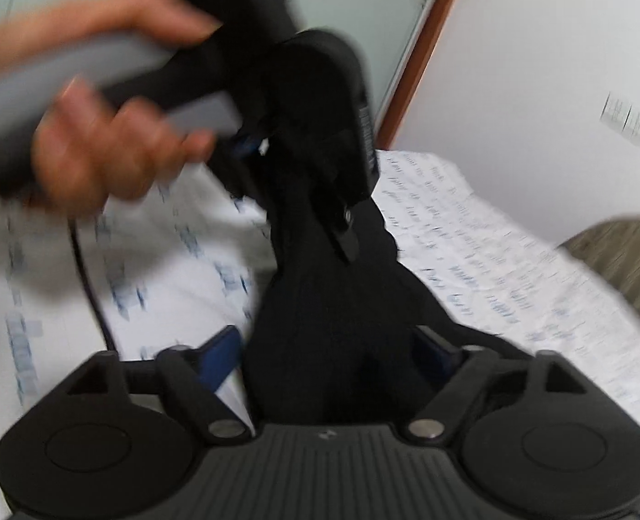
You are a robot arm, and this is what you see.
### At what distance from the camera does the surface at x=413, y=140 appear (cm)? Leave out the unit.
119.8

### Say the depth of the surface at x=413, y=64. Measure in cm. Leave out the unit.
115.4

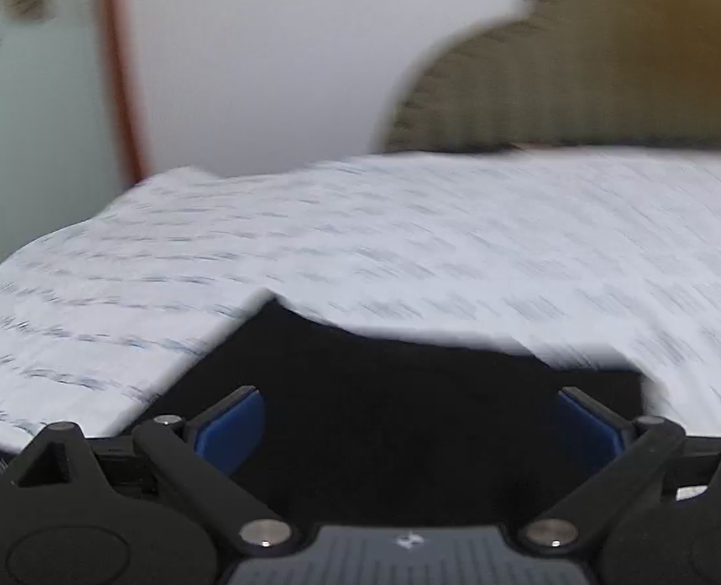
### At what distance from the camera does the surface at x=424, y=147 appear (cm)? Leave out the unit.
112.2

### Say the depth of the surface at x=304, y=373. Measure in cm. Leave out the unit.
31.0

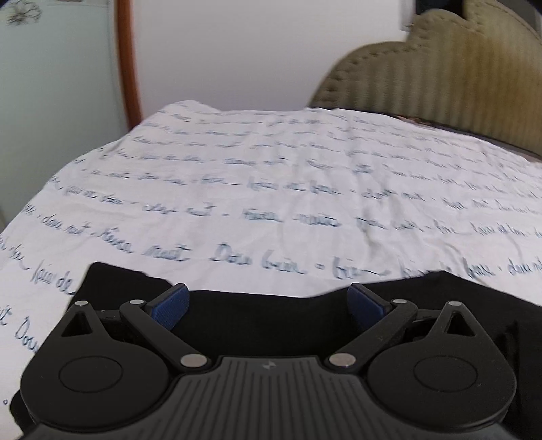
### At what distance from the camera does the surface at x=363, y=92 appear (cm)? Leave out the unit.
84.6

### Say the depth of the surface at x=234, y=231. Measure in cm. Leave out the unit.
23.9

